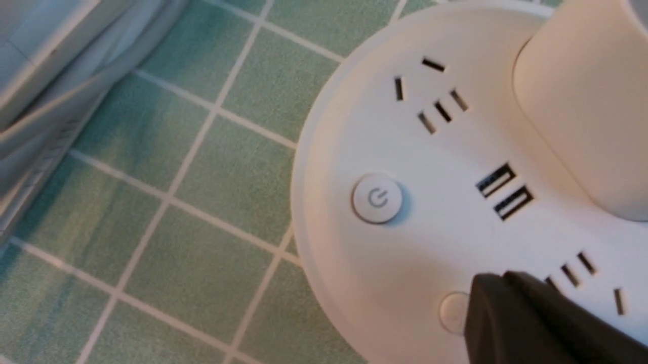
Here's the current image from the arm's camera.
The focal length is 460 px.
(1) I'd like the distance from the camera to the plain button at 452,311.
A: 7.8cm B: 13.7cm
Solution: B
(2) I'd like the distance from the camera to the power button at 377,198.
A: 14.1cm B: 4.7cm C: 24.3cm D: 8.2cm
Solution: A
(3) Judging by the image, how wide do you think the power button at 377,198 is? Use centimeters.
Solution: 1.6cm
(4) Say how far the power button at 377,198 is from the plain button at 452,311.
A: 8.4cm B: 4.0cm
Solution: B
